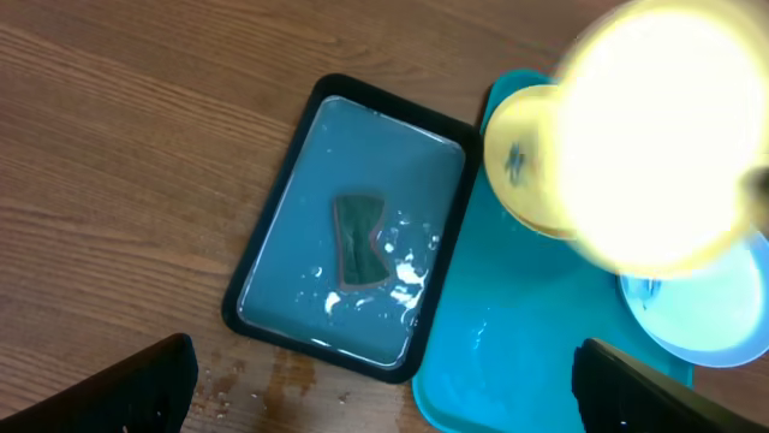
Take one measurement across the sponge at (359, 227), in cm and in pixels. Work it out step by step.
Real size ≈ 9.2 cm
Opposite edges: (357, 193), (364, 283)
Apparent size = √((364 − 357)² + (283 − 193)²) = 90 px
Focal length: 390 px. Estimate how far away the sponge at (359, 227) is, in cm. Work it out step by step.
Depth = focal length × real size ÷ apparent size = 390 × 9.2 ÷ 90 = 39.9 cm
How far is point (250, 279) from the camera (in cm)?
37.4
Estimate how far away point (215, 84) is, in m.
0.413
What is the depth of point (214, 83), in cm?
41.3
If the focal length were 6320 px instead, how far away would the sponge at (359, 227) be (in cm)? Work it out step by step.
Depth = focal length × real size ÷ apparent size = 6320 × 9.2 ÷ 90 = 646.0 cm
